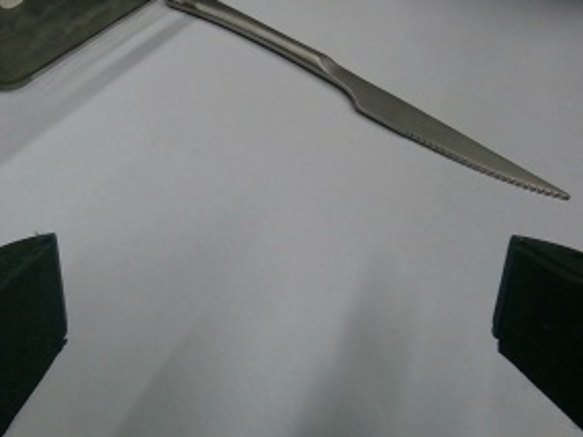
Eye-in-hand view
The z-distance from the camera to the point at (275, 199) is 17.4 centimetres.
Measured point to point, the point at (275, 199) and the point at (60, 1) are 13.5 centimetres apart.
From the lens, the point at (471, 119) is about 23.1 centimetres away.
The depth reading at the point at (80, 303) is 13.2 centimetres.
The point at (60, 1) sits 19.0 centimetres from the camera.
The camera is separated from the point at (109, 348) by 12.5 centimetres.
